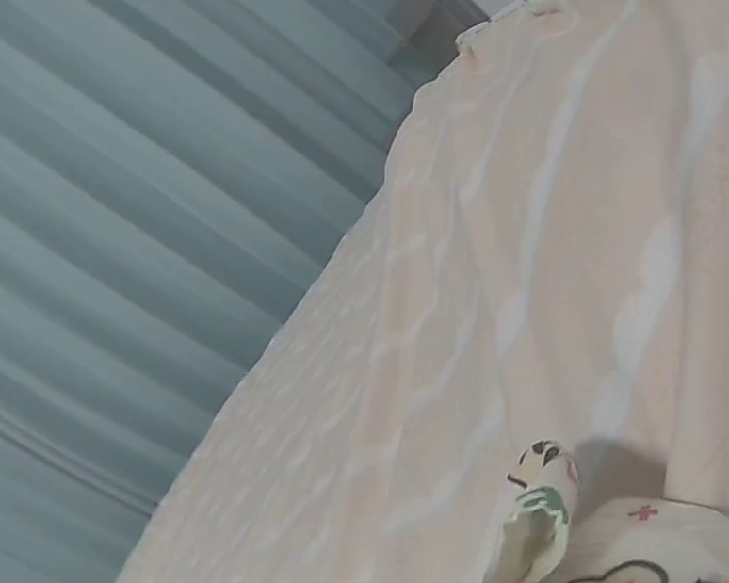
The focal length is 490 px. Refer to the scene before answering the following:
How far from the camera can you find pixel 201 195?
1.336 m

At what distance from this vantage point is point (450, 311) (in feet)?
1.103

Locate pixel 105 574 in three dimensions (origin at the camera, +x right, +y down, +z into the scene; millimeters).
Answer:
(-1041, 1037, 1611)

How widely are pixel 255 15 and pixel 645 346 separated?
4.643 feet

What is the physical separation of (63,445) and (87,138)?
0.937 meters

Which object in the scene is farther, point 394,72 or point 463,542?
point 394,72

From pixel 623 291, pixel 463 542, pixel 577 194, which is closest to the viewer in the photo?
pixel 623 291

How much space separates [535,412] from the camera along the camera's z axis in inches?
7.65

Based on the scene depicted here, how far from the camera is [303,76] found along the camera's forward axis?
132.9cm

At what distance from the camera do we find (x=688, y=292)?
0.122 metres

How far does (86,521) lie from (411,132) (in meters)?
1.745

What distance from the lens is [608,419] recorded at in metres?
0.150

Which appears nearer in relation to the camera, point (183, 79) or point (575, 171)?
point (575, 171)

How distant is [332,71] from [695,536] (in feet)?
4.690

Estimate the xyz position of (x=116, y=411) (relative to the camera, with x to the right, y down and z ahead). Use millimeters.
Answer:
(-790, 352, 1449)

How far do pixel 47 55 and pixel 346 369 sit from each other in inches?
50.82

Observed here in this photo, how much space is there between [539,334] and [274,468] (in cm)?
43.7

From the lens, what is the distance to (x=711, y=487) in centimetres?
10.1

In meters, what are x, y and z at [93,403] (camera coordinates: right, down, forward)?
(-0.859, 0.325, 1.433)

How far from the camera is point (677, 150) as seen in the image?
0.134 meters

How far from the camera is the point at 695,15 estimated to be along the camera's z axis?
0.137 metres

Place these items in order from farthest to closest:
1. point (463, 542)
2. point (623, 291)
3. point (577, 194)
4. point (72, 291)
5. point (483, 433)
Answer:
point (72, 291) → point (483, 433) → point (463, 542) → point (577, 194) → point (623, 291)

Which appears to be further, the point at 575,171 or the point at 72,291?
the point at 72,291
